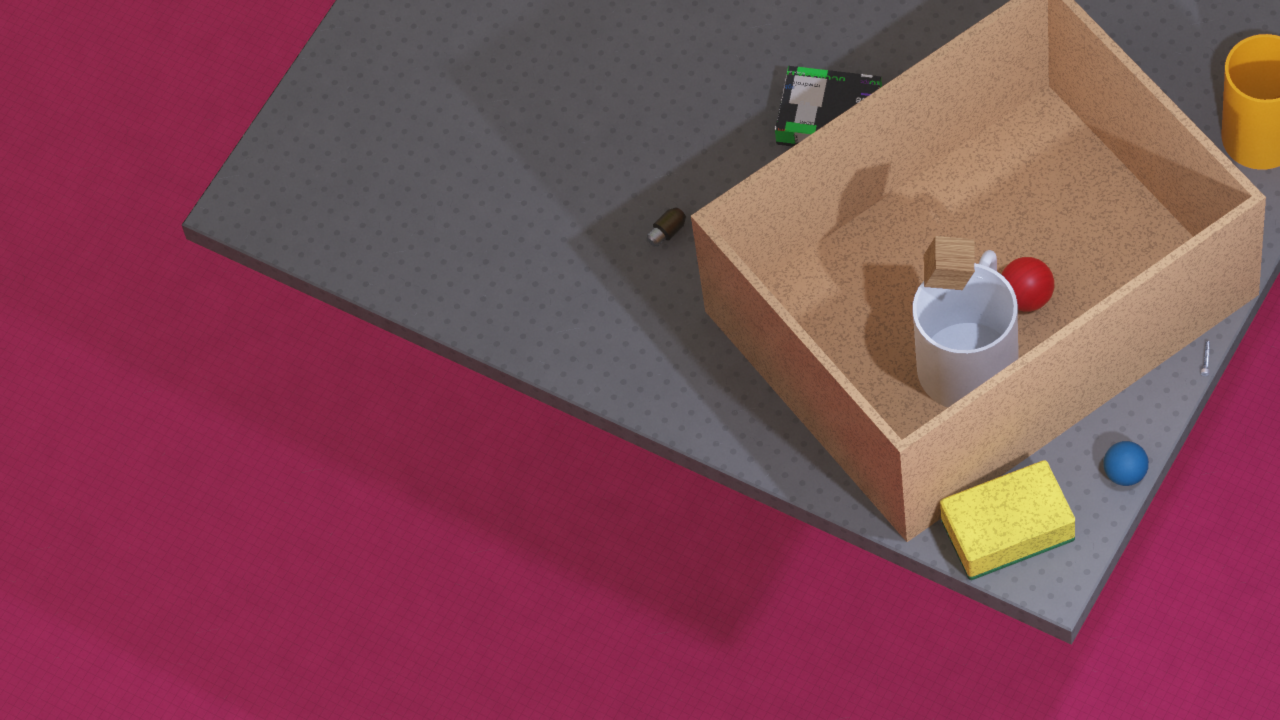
Compute the norm of the vector from the mug at pixel <965, 333> to the block at pixel <949, 263>. 0.15 m
farther from camera: the mug at pixel <965, 333> than the spot at <730, 555>? True or false? false
How far from the camera would you say the plug at pixel <666, 226> is? 4.02 m
Work out how far the block at pixel <949, 263> is from the camera's viewpoint. 3.83 m
Need depth of the spot at <941, 141> from the camera. 4.03 m
In terms of distance from the camera, by what margin does the spot at <794, 523> exceed the spot at <1103, 573>? 1.07 m
how far away is the sponge at pixel <1007, 520> from the camera in this shot 3.83 m
